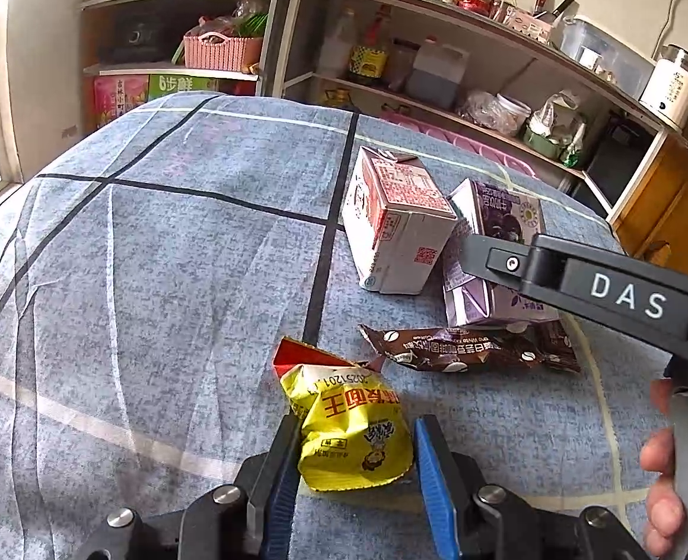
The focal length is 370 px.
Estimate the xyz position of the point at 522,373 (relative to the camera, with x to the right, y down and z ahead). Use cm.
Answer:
(9.3, 4.6, 16.9)

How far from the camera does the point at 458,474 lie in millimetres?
77

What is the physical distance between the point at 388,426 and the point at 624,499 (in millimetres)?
149

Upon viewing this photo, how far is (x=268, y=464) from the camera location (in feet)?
0.276

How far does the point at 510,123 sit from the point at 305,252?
110.5 cm

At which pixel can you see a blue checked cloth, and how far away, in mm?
(129, 283), 156 mm

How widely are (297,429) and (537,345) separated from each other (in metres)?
0.142

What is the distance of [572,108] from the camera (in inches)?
33.26

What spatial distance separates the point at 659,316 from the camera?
2.42 inches

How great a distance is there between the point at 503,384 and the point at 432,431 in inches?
3.21

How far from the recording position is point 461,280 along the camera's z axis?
17.5 cm

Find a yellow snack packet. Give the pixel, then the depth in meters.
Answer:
(351,437), 0.099 meters

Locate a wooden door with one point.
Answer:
[677,187]

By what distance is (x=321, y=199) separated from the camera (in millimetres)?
244

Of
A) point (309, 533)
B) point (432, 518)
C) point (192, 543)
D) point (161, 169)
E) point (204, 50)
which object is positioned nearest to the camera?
point (192, 543)

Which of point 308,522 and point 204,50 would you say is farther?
point 204,50

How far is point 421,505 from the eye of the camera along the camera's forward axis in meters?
0.113

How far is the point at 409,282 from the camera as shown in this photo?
0.611 ft

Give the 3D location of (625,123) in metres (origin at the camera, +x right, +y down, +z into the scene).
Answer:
(0.998, -0.619, 0.947)

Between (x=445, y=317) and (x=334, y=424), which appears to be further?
(x=445, y=317)
